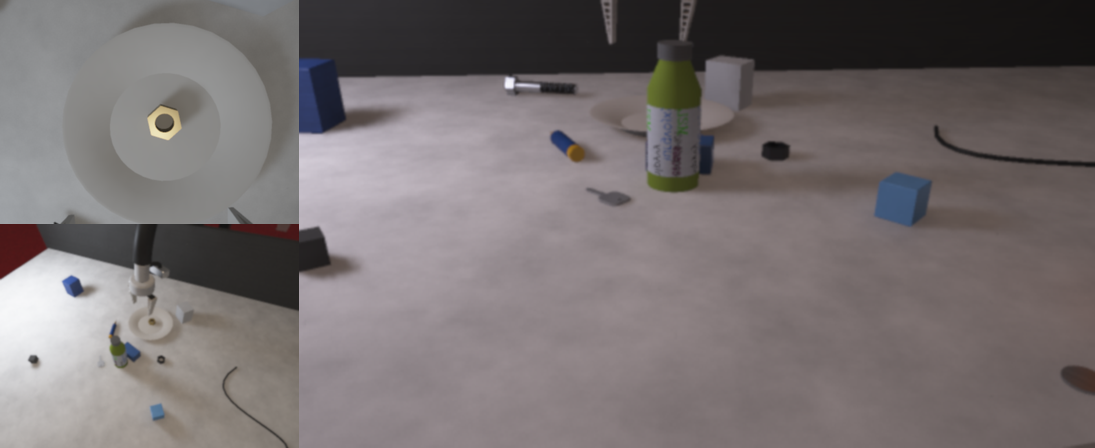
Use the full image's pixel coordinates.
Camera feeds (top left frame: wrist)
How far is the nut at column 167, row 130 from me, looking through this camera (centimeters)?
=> 19.3 centimeters
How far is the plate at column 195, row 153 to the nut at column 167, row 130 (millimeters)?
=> 37 millimeters
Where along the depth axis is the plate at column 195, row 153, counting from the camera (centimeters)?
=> 20.6 centimeters
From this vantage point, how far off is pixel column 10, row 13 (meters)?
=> 0.192 meters
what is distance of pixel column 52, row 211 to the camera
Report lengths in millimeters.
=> 222 millimeters
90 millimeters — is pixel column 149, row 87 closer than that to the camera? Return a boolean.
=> false
